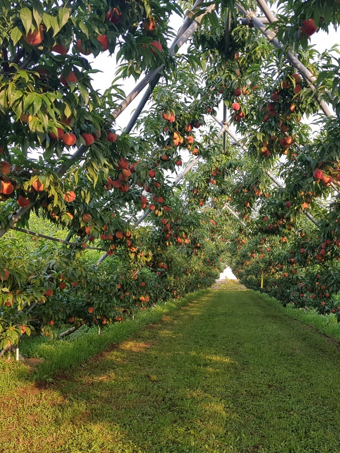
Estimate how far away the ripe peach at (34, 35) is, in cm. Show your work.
Edge pixels: (36, 28), (36, 45)
True span ~ 9.9 cm
Apparent span = 45 - 28 = 17 px
Focal length ~ 330 px
Depth = focal length * true span / apparent span = 330 * 9.9 / 17 = 192.2 cm
